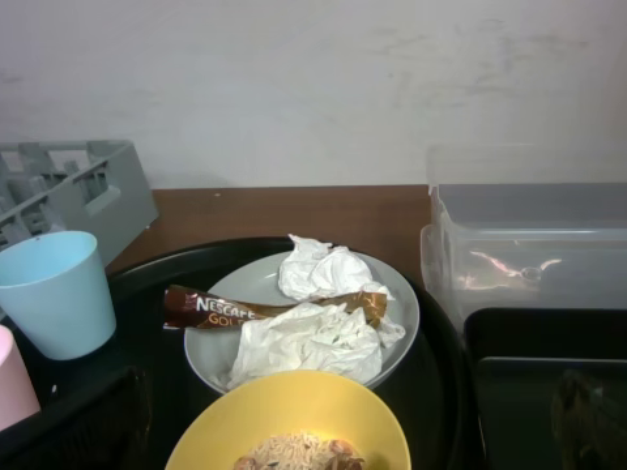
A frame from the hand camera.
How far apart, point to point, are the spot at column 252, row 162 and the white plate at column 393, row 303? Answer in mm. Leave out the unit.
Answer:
355
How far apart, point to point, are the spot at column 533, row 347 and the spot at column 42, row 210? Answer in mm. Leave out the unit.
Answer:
450
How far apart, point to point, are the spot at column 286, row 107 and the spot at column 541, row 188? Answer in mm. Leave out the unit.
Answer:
355
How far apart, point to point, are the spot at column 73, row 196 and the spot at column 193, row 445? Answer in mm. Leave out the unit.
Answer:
324
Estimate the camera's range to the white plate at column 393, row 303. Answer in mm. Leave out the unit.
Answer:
368
